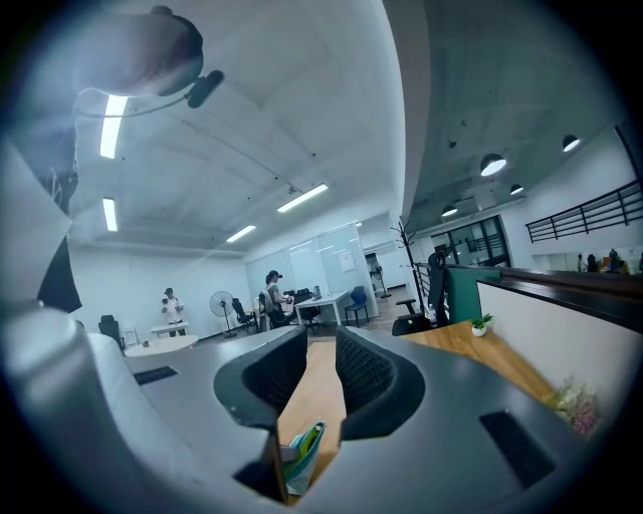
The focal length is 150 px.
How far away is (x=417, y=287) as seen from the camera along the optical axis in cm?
209.3

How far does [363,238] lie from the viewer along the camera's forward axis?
6057 mm

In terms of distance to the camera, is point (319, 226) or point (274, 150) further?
point (319, 226)

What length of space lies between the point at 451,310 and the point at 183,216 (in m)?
6.066

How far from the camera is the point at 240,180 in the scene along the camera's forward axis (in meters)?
3.114

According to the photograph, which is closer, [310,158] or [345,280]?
[310,158]

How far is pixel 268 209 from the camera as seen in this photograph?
4.565m

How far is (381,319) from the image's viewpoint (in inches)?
121.42

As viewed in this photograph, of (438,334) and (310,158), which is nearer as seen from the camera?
(438,334)

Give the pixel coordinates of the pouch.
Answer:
[298,461]

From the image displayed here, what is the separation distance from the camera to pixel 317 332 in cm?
316.8

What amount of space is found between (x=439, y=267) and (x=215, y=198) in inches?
186.57

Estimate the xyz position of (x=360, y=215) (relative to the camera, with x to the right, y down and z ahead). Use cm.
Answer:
(98.2, -97.7, 373.2)

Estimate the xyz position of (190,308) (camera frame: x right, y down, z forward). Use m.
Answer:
(-4.043, 1.701, 3.670)

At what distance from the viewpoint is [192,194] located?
2.950m

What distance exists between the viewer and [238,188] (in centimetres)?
335.2

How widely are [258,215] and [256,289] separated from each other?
2669 millimetres

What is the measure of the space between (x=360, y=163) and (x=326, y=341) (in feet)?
13.478
